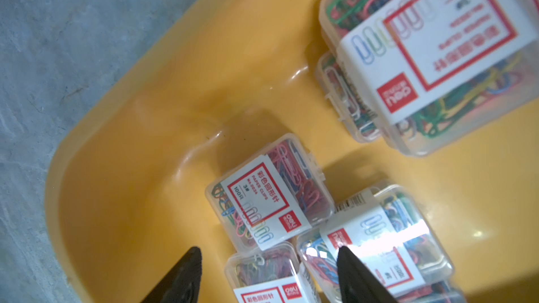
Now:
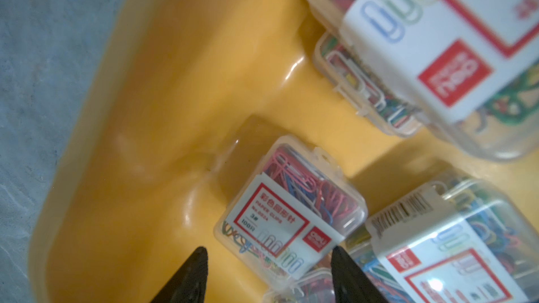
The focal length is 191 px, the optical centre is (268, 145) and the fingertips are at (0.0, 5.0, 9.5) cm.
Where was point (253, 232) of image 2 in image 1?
[241, 200]
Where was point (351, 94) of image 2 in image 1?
[337, 102]
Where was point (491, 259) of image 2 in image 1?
[402, 247]
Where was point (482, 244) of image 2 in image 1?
[395, 231]
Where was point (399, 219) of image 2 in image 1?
[342, 209]
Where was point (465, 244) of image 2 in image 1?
[382, 230]
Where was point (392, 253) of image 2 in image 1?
[331, 233]
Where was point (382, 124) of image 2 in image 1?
[354, 130]
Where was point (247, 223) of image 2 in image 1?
[239, 191]
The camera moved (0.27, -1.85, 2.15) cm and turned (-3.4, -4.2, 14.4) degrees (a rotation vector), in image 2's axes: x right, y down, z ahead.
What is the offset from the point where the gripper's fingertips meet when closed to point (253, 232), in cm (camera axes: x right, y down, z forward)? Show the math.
In image 1: (241, 200)
Lens distortion: small
Corrected for the turn = (241, 200) rotated by (3.4, 4.2, -14.4) degrees = (268, 191)
Shift in y = 191 − 232 = -41 px
Pixels from centre = 191 − 145 = 46 px
Depth = (focal length × move down − pixels from centre × move ahead) / shift = (191 × (-1.85) − 46 × 2.15) / (-41) = (-353.35 − 98.9) / (-41) = -452.25 / (-41) = 11.0 cm
Right of the camera ≈ -0.8 cm
Down from the camera ≈ 4.7 cm
Offset = (right, down, depth) − fingertips = (-0.8, 4.7, 11.0) − (0.0, 5.0, 9.5) = (-0.8, -0.3, 1.5) cm
Would the fingertips close on that exact spot? maybe
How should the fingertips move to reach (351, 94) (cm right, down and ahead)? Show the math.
In image 1: (337, 102)
Lens distortion: small
Corrected for the turn = (337, 102) rotated by (3.4, 4.2, -14.4) degrees = (339, 70)
Shift in y = 70 − 94 = -24 px
Pixels from centre = 70 − 145 = -75 px
Depth = (focal length × move down − pixels from centre × move ahead) / shift = (191 × (-1.85) − (-75) × 2.15) / (-24) = (-353.35 − (-161.25)) / (-24) = -192.1 / (-24) = 8.0 cm
Right of the camera = (x − centre x) × depth / focal length = (351 − 268) × 8.0 / 191 = 3.5 cm
Down from the camera = (y − centre y) × depth / focal length = (94 − 145) × 8.0 / 191 = -2.1 cm
Offset = (right, down, depth) − fingertips = (3.5, -2.1, 8.0) − (0.0, 5.0, 9.5) = (3.5, -7.1, -1.5) cm
Would the fingertips close on that exact spot? no
